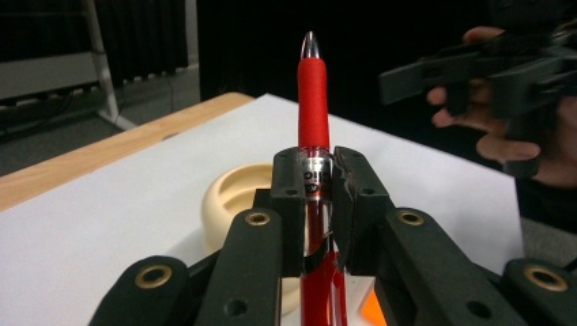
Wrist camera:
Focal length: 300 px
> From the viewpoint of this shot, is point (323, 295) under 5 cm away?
Nope.
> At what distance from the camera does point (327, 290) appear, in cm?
7.9 cm.
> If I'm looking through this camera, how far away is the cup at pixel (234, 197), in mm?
266 mm.
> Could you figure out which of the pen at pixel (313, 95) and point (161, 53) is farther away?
Point (161, 53).
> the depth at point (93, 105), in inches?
74.6 in.
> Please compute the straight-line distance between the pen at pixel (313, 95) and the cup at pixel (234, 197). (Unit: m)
0.185 m.
